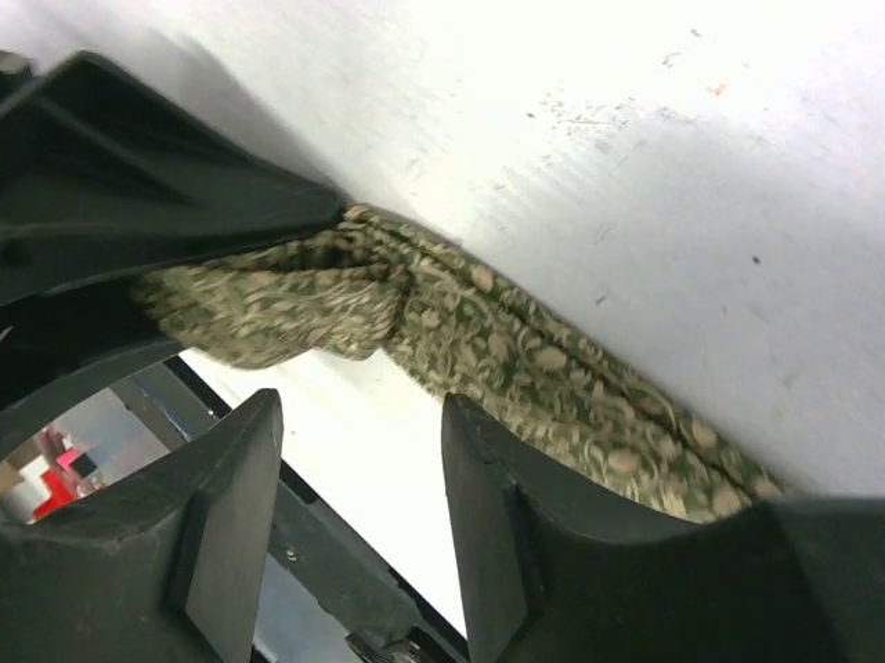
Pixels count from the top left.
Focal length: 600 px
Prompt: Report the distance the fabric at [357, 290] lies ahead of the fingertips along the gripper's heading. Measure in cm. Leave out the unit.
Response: 3.0

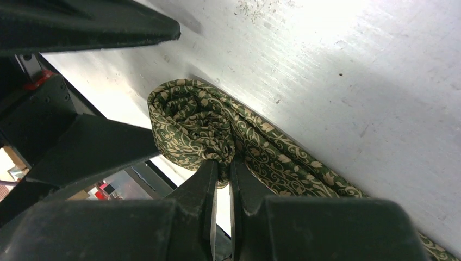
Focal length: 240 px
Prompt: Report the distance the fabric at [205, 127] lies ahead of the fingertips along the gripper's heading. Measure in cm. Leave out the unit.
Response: 0.9

